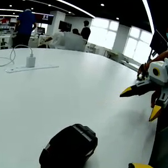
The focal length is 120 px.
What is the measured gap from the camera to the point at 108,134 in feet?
0.898

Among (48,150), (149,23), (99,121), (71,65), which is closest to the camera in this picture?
(48,150)

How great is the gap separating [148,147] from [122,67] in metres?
1.385

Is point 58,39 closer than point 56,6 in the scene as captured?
Yes

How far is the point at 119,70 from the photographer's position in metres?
1.209

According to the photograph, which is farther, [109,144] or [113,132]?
[113,132]

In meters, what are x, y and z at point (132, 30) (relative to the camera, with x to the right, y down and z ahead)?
(2.351, -2.636, 4.981)

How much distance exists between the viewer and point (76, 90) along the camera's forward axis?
444 mm

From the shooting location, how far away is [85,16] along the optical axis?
5980 millimetres

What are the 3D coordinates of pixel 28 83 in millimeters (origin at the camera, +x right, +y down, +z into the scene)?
(-196, -7, 390)

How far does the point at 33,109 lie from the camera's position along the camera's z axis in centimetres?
27.4

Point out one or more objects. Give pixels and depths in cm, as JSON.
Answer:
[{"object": "tape measure", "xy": [68, 152], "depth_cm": 11.7}]

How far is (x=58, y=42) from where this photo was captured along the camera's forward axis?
6.066 ft

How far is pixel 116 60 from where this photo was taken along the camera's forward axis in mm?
5175

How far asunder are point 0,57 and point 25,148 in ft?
2.206

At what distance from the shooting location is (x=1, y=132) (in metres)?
0.177

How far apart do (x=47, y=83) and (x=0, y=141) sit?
0.293m

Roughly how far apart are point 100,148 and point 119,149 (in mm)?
50
